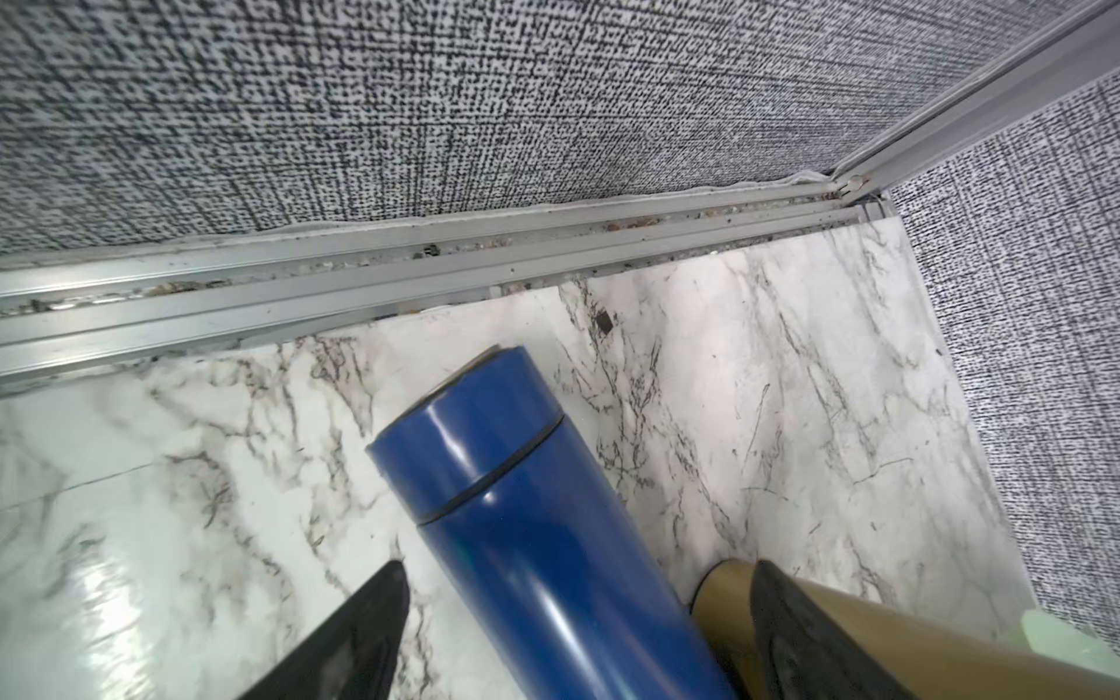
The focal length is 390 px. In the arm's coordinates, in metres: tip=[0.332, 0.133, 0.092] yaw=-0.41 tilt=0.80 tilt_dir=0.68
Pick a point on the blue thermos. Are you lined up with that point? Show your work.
Blue thermos: at (545, 545)
Going straight down, the gripper lands at: (533, 551)
Offset right in the image ≈ 0.004 m
Offset up in the image ≈ 0.002 m
Image right, in the arm's axes = (cos(yaw), sin(yaw)) = (cos(-0.41), sin(-0.41)) = (0.917, -0.399)
Image up, in the arm's axes = (-sin(yaw), cos(yaw)) = (0.399, 0.917)
Move = offset right × image right + offset up × image up = 0.004 × (0.917, -0.399) + 0.002 × (0.399, 0.917) = (0.004, 0.000) m
New position = tip + move = (0.332, 0.133) + (0.004, 0.000) = (0.336, 0.133) m
Distance to move = √(0.004² + 0.000²) = 0.004 m
Lined up (within 0.02 m)? 0.004 < 0.02, so yes
